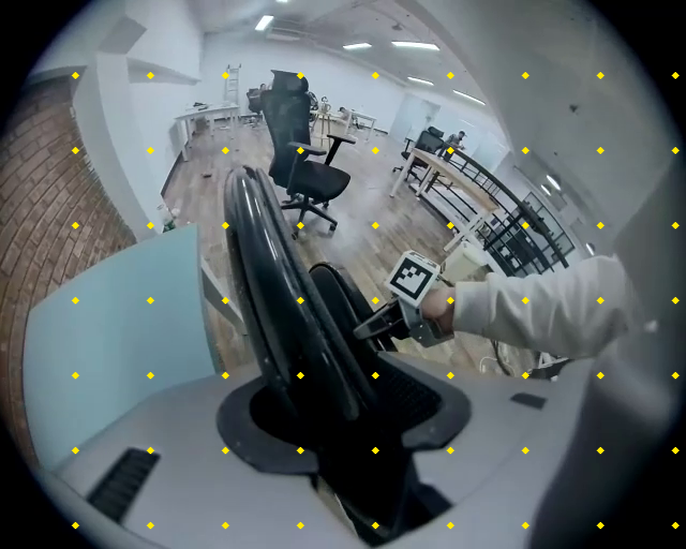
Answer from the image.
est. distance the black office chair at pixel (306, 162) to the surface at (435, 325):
1559 mm
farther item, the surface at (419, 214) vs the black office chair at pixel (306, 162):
the surface at (419, 214)
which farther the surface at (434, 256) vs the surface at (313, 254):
the surface at (434, 256)
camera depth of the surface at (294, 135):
996 mm
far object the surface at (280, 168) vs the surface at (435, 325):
the surface at (280, 168)
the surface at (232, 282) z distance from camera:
994 mm
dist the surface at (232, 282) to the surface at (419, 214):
2474 mm
